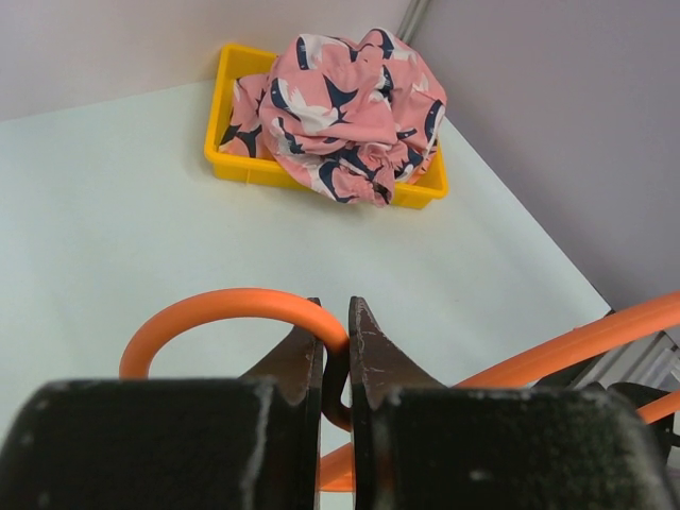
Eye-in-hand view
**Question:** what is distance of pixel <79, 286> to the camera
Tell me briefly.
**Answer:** Looking through the camera, pixel <79, 286> is about 488 millimeters away.

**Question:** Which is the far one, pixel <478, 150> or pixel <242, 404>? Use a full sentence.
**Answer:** Checking pixel <478, 150> against pixel <242, 404>, the farther from the camera turns out to be pixel <478, 150>.

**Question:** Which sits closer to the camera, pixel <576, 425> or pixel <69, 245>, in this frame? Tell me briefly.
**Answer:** Depth-wise, of pixel <576, 425> and pixel <69, 245>, the nearer is pixel <576, 425>.

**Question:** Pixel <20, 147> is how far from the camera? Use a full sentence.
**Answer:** As far as I can tell, pixel <20, 147> is 549 millimeters from the camera.

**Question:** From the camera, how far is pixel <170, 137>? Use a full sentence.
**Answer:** In this image, the depth of pixel <170, 137> is roughly 627 millimeters.

